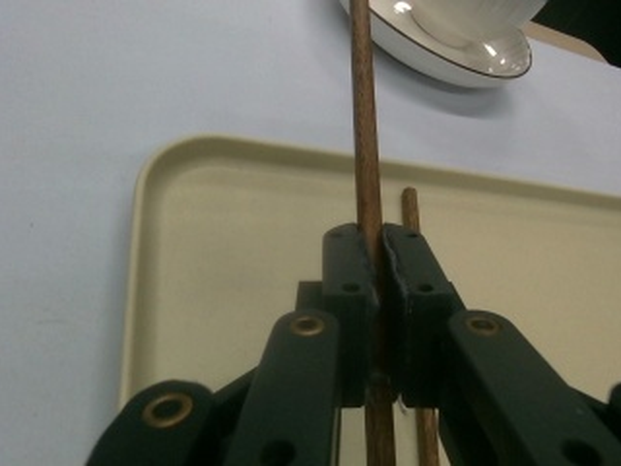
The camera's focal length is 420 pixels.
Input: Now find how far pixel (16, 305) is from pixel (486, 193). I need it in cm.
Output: 23.1
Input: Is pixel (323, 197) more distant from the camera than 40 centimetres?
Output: No
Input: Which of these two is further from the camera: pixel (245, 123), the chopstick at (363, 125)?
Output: pixel (245, 123)
